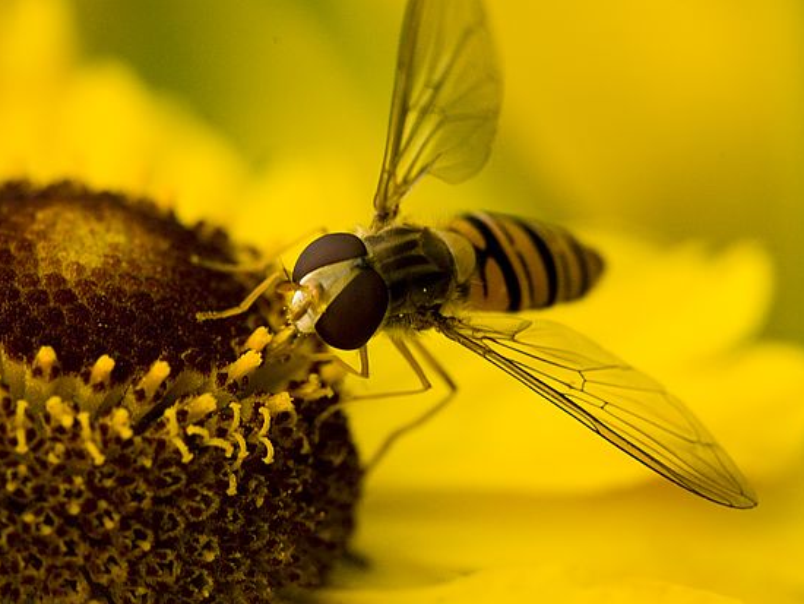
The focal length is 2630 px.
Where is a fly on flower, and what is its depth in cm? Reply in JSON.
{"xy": [481, 258], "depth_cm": 7.3}
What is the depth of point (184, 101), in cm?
9.2
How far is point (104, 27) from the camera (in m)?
0.093
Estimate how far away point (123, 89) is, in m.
0.091
